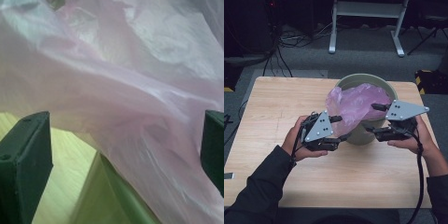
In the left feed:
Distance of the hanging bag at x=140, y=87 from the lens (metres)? Maybe 0.10 metres.
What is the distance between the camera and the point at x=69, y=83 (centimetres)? The camera is 11 centimetres from the point at x=69, y=83.
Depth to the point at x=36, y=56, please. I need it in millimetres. 113 millimetres or so.
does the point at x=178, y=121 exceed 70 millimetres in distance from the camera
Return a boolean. true
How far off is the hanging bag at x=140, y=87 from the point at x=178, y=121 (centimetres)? That's roughly 2 centimetres.
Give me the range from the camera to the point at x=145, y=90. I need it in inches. I'd estimate 4 inches.
